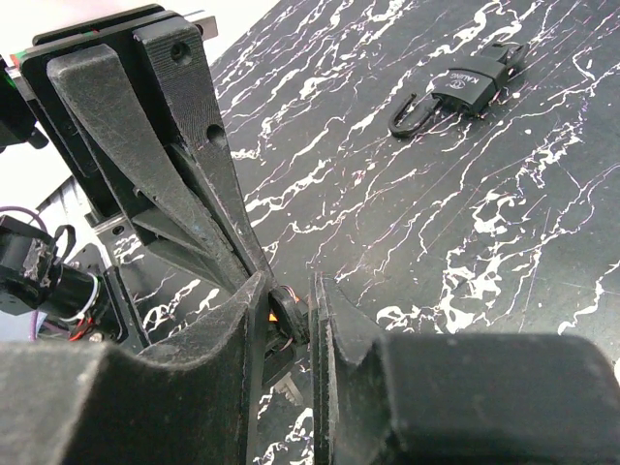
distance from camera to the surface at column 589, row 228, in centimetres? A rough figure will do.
28

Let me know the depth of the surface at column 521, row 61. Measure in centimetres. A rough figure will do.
38

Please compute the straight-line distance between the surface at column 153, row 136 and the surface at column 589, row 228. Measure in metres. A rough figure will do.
0.30

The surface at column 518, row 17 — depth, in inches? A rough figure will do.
16

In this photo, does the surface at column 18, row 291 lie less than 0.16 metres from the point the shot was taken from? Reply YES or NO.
NO

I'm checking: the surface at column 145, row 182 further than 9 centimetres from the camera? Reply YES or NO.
YES

